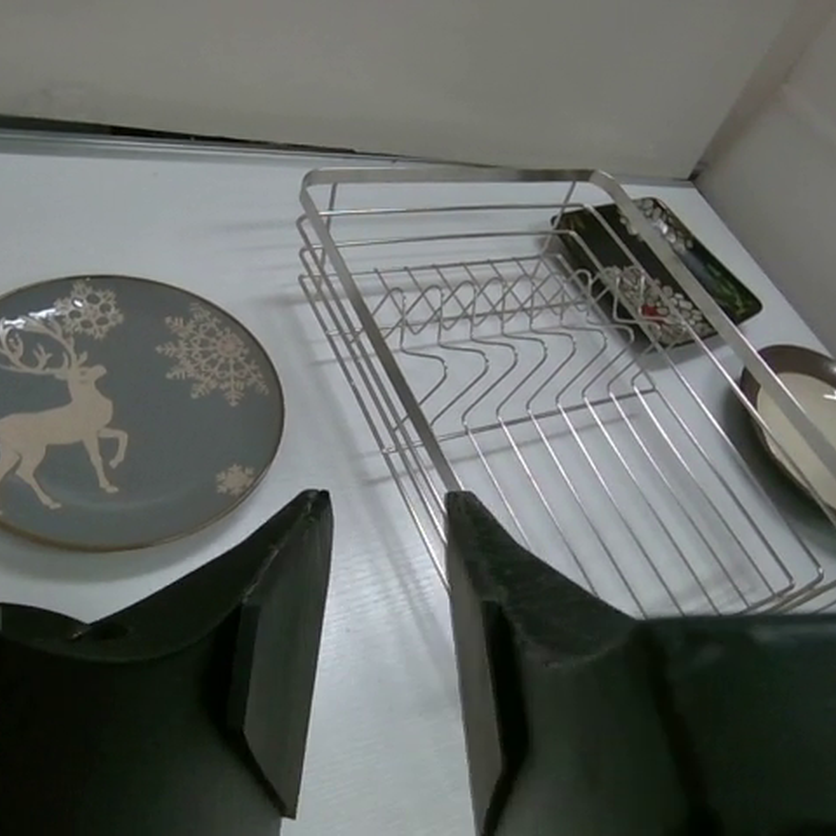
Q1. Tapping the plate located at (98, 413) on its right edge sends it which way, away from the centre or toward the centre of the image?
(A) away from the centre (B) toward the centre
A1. A

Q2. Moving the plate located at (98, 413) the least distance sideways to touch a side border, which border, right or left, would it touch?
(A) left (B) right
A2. A

